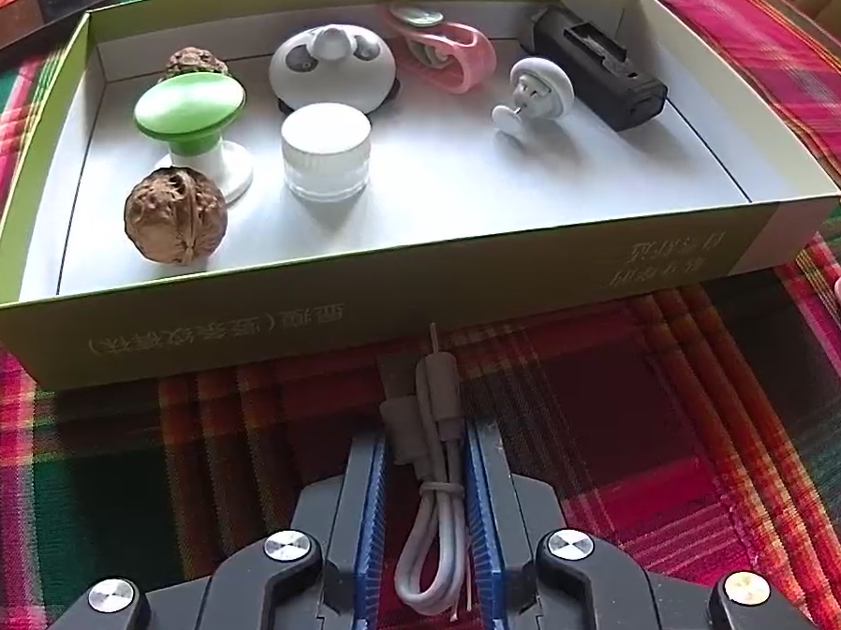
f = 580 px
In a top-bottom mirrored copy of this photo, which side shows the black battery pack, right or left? right
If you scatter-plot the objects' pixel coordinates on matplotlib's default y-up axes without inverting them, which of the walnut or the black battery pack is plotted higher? the walnut
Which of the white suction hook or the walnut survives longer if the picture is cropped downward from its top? the walnut
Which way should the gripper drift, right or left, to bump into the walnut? left
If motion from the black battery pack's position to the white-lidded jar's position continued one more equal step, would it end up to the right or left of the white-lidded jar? left
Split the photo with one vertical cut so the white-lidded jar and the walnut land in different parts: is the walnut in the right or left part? left
